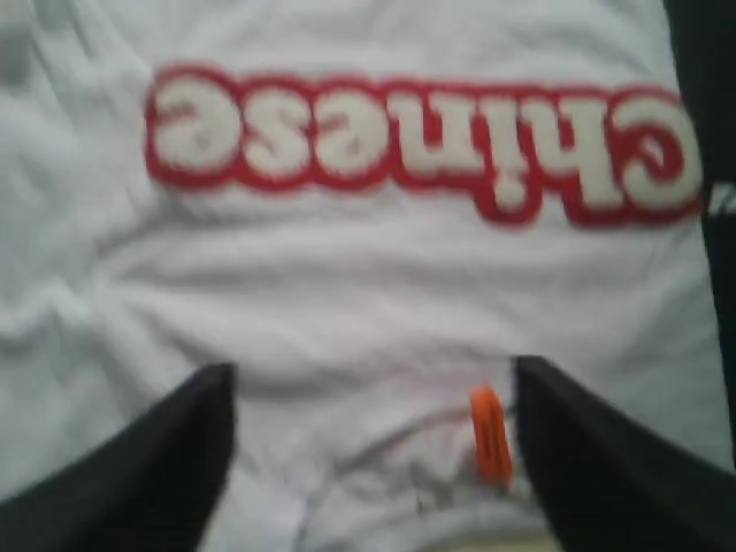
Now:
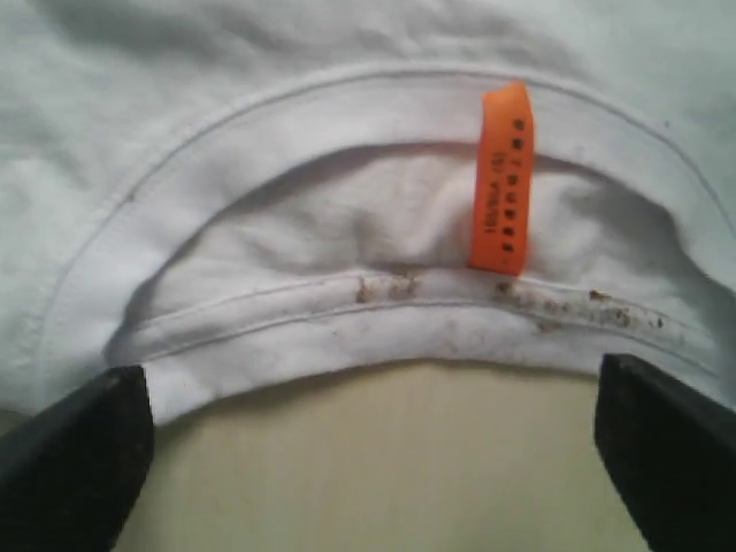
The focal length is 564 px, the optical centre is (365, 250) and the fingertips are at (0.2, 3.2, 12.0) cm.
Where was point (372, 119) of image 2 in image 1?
[406, 408]
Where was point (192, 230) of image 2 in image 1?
[320, 489]
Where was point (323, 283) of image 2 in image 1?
[397, 506]
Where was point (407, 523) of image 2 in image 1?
out of view
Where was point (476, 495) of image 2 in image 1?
out of view
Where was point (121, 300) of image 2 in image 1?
[291, 537]
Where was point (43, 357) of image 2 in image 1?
out of view
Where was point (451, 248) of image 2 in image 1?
[467, 470]
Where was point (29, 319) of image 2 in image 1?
out of view
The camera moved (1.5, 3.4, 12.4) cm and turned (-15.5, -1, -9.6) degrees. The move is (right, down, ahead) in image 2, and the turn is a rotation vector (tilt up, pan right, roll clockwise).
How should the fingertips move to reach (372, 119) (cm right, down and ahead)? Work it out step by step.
Match in image 1: (406, 408)
Lens distortion: small
Without the rotation = (406, 408) rotated by (15.5, 1, 9.6) degrees = (401, 257)
Disparity in y = 257 - 119 = 138 px
Pixels from centre = 257 - 250 = 7 px
Depth = (focal length · move down - pixels from centre · move ahead) / disparity = (564 · 3.4 - 7 · 12.4) / 138 = (1917.6 - 86.8) / 138 = 1830.8 / 138 = 13.3 cm
Right of the camera = (x - centre x) · depth / focal length = (372 - 365) · 13.3 / 564 = 0.2 cm
Down from the camera = (y - centre y) · depth / focal length = (119 - 250) · 13.3 / 564 = -3.1 cm
From the fingertips = (right, down, depth) - fingertips = (0.2, -3.1, 13.3) - (0.2, 3.2, 12.0) = (0.0, -6.3, 1.3) cm
Between the fingers? no
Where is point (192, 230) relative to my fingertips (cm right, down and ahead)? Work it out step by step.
Match in image 1: (320, 489)
Lens distortion: small
Without the rotation = (320, 489) rotated by (15.5, 1, 9.6) degrees = (308, 315)
Disparity in x = 308 - 192 = 116 px
Pixels from centre = 308 - 365 = -57 px
Depth = (focal length · move right - pixels from centre · move ahead) / disparity = (564 · 1.5 - (-57) · 12.4) / 116 = (846 - (-706.8)) / 116 = 1552.8 / 116 = 13.4 cm
Right of the camera = (x - centre x) · depth / focal length = (192 - 365) · 13.4 / 564 = -4.1 cm
Down from the camera = (y - centre y) · depth / focal length = (230 - 250) · 13.4 / 564 = -0.5 cm
From the fingertips = (right, down, depth) - fingertips = (-4.1, -0.5, 13.4) - (0.2, 3.2, 12.0) = (-4.3, -3.7, 1.4) cm
Between the fingers? no
